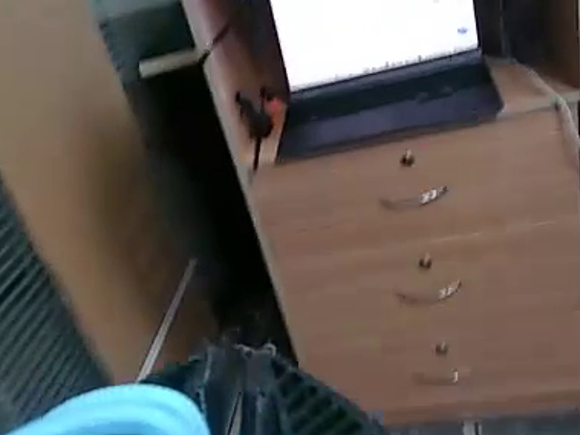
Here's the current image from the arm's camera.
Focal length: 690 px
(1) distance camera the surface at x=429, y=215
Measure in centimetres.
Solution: roughly 120.7 centimetres
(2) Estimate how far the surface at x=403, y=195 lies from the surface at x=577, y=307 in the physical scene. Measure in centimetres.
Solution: roughly 40.4 centimetres
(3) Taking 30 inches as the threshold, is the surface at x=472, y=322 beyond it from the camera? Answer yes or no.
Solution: yes
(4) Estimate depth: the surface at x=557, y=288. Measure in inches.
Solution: roughly 49.7 inches
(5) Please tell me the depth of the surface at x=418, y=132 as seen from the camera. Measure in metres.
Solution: roughly 1.145 metres
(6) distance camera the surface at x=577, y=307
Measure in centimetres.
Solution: roughly 128.3 centimetres
